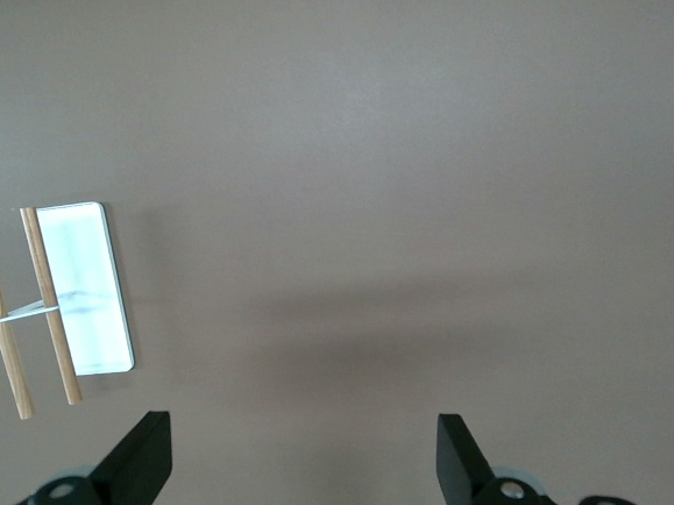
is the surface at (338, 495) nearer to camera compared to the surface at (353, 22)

nope

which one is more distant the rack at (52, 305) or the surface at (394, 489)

the surface at (394, 489)

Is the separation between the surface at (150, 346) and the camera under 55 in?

yep

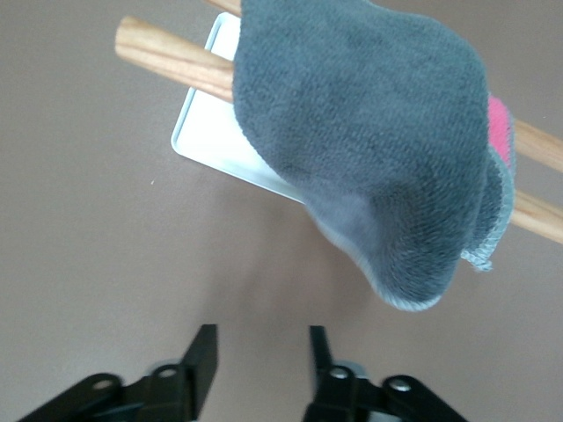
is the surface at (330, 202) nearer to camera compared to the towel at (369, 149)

nope

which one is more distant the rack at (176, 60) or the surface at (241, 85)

the rack at (176, 60)

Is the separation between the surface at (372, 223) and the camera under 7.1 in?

yep

